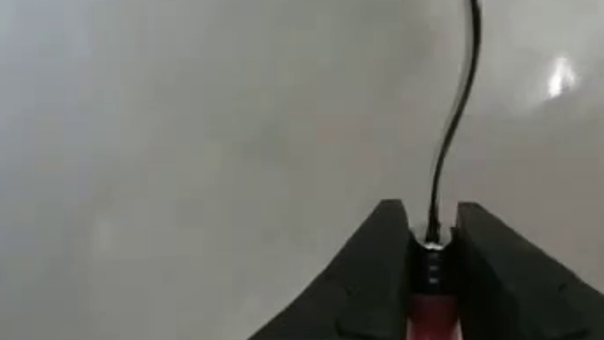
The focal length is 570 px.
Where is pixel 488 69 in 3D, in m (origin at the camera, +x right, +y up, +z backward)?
(0.044, 0.024, -0.129)

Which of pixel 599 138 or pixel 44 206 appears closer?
pixel 599 138

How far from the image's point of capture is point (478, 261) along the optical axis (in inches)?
3.27

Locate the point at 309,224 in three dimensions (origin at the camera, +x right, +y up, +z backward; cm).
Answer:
(0.2, -1.3, -14.2)

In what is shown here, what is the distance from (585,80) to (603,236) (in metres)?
0.038

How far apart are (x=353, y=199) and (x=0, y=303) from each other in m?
0.095

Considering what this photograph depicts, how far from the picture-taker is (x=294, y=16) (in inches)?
5.36

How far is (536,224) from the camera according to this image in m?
0.132

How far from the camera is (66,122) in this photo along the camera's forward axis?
0.492 feet

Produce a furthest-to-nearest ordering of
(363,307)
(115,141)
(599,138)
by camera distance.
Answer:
(115,141), (599,138), (363,307)

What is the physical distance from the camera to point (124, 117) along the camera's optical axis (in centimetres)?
14.7

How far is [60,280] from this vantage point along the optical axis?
6.12 inches

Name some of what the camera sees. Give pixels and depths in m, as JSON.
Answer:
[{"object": "slim pink-red-handled fork", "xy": [430, 332], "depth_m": 0.100}]

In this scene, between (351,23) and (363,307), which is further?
(351,23)

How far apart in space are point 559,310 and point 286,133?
3.46 inches

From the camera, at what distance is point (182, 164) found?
14.6cm

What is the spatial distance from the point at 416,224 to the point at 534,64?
0.047 meters

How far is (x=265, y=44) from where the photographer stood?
0.138 m
